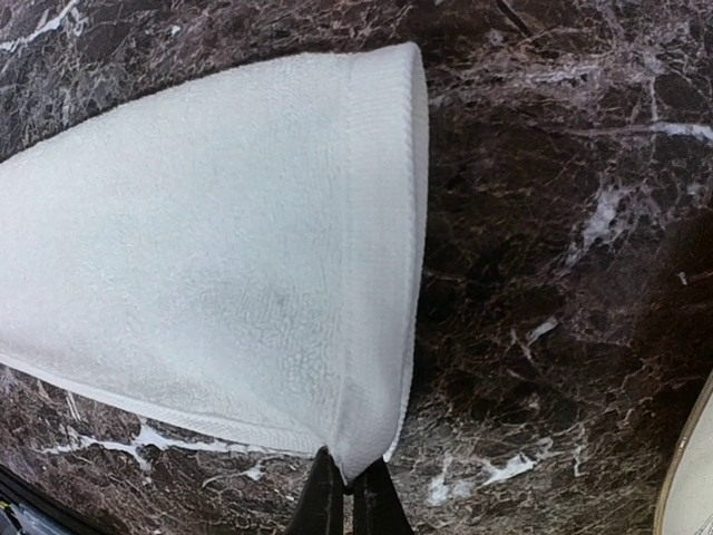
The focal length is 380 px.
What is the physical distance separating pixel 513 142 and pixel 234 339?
0.338ft

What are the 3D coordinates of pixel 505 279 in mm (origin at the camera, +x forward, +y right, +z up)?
(105, 46, -3)

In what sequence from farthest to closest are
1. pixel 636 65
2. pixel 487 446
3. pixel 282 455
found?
1. pixel 282 455
2. pixel 487 446
3. pixel 636 65

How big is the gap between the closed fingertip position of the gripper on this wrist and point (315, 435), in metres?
0.025

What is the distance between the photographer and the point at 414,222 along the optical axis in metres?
0.090

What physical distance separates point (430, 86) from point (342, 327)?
7.2 centimetres

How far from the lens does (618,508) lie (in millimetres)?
108

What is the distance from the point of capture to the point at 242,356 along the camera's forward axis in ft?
0.386

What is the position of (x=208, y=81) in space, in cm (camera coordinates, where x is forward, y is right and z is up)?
(10.4, -4.3, 5.8)

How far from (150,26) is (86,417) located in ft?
0.669

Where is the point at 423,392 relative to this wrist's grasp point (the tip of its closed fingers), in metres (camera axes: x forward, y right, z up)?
(0.025, 0.025, 0.011)

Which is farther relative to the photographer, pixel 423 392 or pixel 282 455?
pixel 282 455

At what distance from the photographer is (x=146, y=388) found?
135 mm

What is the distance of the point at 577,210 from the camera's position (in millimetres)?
95

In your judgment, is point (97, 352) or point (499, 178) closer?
point (499, 178)

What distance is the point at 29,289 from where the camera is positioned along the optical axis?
0.474 feet

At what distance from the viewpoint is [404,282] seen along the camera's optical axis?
0.093 meters

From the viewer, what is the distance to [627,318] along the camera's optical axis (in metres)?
0.096

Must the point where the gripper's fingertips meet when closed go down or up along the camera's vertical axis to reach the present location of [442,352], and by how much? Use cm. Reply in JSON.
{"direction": "up", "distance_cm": 2.6}

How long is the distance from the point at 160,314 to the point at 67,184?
6.9 cm

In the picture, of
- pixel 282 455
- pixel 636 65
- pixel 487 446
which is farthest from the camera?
pixel 282 455

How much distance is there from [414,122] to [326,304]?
0.174ft

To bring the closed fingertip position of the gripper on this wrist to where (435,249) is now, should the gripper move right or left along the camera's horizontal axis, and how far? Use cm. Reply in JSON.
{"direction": "right", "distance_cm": 2.5}

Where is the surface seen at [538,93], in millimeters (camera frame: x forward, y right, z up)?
(91, 54, 49)

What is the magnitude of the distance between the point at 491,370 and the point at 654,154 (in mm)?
85

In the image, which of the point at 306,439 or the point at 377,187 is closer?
the point at 377,187

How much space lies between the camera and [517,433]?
11.3 centimetres
